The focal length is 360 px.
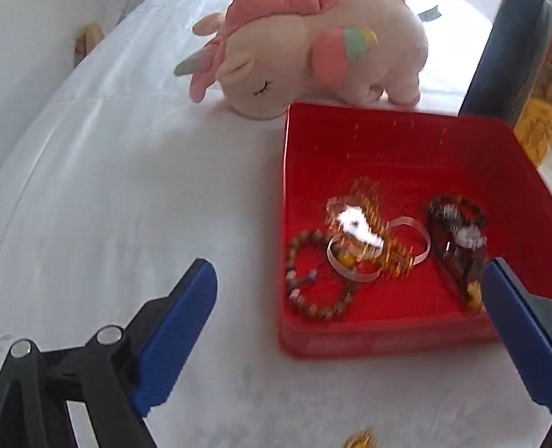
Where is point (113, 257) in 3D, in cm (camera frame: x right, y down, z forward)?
(-15.0, 3.5, 30.4)

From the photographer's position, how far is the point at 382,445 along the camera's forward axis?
0.681ft

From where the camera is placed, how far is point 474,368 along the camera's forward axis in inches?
9.30

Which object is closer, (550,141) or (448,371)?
(448,371)

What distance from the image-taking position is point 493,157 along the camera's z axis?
352mm

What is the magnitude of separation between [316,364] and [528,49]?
39.2 centimetres

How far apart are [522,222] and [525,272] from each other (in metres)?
0.06

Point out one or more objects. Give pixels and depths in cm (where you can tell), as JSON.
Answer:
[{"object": "amber bead necklace", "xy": [365, 207]}, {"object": "red tray", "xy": [405, 340], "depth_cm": 21.8}, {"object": "pink plush unicorn", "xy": [313, 51], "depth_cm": 34.3}, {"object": "silver bangle", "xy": [414, 241]}]

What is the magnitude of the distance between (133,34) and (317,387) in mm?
670

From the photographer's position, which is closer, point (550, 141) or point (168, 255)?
point (168, 255)

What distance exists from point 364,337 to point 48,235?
311mm

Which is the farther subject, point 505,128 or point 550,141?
point 550,141

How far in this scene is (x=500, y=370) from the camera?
0.23m

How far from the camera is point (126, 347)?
0.08m

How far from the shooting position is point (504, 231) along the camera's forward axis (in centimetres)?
31.7

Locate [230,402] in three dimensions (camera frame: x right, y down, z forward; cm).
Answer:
(-3.8, 12.8, 23.2)

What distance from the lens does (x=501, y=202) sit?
33.7 centimetres

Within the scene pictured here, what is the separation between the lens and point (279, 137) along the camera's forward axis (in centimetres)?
40.3
